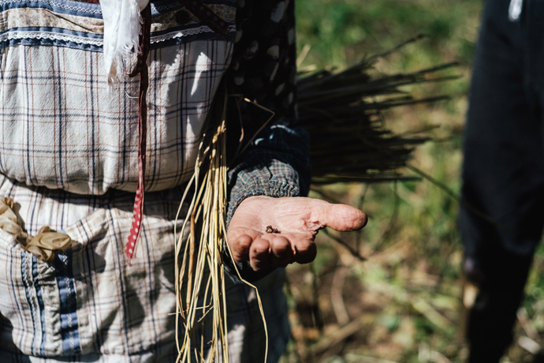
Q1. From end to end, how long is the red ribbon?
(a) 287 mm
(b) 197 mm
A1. (a) 287 mm

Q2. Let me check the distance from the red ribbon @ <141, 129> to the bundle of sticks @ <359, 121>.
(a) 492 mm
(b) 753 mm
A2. (a) 492 mm

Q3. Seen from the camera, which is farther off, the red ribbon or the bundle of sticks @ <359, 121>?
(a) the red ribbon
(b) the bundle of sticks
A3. (b) the bundle of sticks

